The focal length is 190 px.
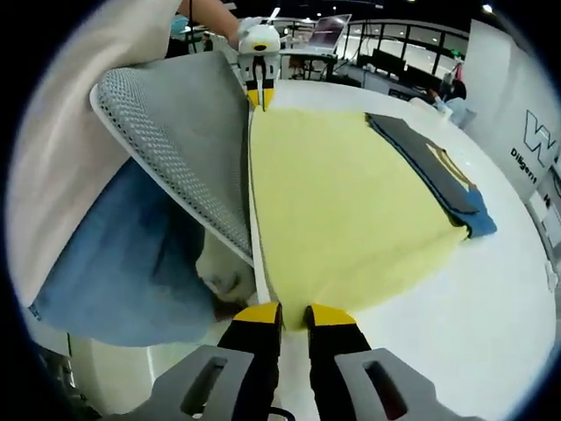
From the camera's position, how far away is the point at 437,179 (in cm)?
23.2

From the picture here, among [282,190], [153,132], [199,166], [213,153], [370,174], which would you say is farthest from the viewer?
[370,174]

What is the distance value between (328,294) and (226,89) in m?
0.354

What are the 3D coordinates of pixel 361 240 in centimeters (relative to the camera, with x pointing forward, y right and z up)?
(15.8, 6.3, -1.9)

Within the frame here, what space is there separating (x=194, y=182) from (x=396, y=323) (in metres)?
0.183

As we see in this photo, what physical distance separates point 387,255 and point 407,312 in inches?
2.19

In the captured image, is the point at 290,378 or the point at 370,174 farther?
the point at 370,174

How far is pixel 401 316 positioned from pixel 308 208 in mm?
130

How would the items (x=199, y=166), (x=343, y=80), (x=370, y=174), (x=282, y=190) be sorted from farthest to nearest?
1. (x=343, y=80)
2. (x=370, y=174)
3. (x=282, y=190)
4. (x=199, y=166)

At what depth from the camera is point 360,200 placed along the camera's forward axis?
0.189m

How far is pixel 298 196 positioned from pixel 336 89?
55.6 cm

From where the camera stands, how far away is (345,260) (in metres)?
0.146

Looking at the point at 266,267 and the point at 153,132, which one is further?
the point at 266,267

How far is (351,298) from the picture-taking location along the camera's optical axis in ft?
0.415

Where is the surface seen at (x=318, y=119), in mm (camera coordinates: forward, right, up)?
(311, 52, 188)

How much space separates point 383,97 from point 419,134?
0.368 metres

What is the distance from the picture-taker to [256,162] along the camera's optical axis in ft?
0.712

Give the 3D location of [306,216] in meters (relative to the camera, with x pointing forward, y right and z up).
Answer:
(0.171, 0.014, 0.003)

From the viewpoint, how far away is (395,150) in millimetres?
274

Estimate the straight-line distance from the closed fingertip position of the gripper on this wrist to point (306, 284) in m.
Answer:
0.009

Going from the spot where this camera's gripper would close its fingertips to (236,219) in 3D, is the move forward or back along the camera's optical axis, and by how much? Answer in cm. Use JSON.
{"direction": "forward", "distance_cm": 3.0}

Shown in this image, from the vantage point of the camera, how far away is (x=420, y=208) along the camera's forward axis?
0.191 metres

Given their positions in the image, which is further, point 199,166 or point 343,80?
point 343,80

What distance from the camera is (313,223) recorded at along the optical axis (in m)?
0.167

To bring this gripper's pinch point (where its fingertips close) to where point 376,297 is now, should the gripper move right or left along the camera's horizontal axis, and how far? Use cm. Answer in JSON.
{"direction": "right", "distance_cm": 5.6}

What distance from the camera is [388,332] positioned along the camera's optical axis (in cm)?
10.9

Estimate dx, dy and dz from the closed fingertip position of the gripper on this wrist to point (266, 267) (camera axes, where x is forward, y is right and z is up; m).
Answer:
(0.012, -0.030, 0.018)
